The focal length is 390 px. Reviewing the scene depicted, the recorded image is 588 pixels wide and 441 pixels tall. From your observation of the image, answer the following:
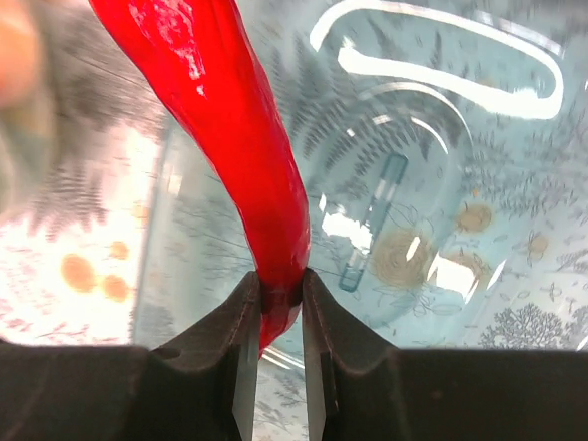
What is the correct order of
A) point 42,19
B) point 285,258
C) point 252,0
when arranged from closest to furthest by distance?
1. point 285,258
2. point 252,0
3. point 42,19

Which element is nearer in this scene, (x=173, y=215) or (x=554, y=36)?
(x=554, y=36)

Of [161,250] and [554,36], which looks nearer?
[554,36]

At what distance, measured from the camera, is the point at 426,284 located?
28.6 cm

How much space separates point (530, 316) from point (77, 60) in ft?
1.269

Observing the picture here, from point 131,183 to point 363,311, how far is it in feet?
0.698

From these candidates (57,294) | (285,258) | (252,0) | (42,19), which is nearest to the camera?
(285,258)

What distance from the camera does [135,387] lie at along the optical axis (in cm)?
3.2

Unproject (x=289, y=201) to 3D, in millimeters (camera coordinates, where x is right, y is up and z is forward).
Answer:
(-1, 5, 117)

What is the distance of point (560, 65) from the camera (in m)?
0.234

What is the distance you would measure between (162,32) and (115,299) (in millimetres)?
322

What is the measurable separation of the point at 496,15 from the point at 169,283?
305 millimetres

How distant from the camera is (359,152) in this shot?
27.3 cm

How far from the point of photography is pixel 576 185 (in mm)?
248

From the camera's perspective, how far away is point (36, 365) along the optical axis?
0.107 ft

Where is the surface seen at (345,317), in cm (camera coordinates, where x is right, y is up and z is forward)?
(1.2, -2.4, 9.6)

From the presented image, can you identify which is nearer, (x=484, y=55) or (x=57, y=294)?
(x=484, y=55)

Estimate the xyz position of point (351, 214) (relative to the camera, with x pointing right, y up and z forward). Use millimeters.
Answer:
(41, 4, 286)

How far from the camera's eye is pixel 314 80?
26.7 centimetres

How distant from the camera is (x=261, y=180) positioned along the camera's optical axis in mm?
110

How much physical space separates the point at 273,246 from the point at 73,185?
285 millimetres

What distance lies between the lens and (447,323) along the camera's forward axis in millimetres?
290

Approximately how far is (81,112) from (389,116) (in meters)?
0.241
